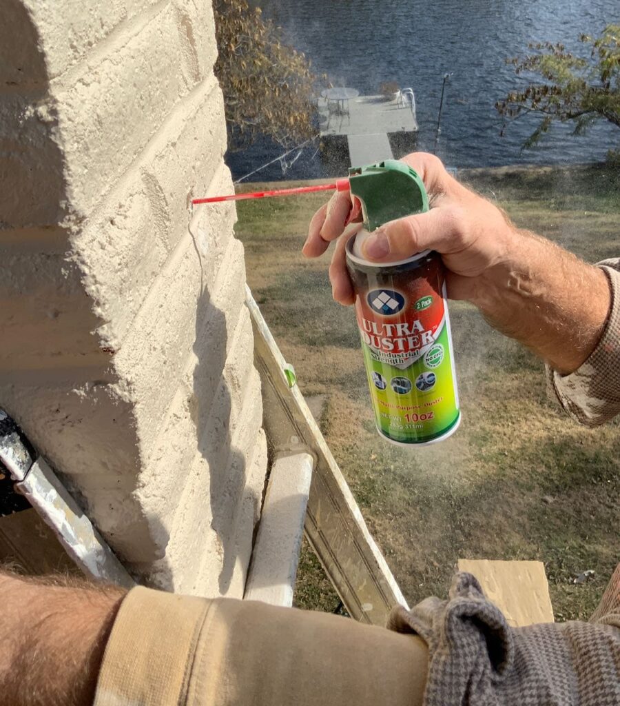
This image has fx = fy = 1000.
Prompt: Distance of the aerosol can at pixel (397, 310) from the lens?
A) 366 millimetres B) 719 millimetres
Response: B) 719 millimetres

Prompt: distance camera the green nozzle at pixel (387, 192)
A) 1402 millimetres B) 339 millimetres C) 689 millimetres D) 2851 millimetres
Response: C) 689 millimetres

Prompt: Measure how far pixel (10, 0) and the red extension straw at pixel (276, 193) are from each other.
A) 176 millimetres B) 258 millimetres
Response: B) 258 millimetres

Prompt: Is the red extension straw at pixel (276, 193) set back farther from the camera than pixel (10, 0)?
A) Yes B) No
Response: A) Yes

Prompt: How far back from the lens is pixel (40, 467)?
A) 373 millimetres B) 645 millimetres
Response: B) 645 millimetres

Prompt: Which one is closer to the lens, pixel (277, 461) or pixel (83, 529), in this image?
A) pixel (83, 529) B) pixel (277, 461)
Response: A) pixel (83, 529)

